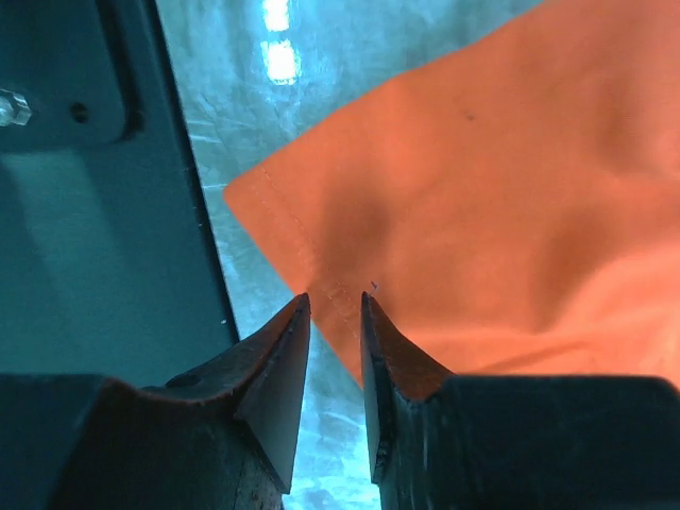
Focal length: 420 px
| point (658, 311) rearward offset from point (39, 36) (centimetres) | 3.1 |
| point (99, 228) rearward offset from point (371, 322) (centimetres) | 3.8 |
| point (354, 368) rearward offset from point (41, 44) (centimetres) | 4.9 |
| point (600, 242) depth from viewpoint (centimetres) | 14.6 |
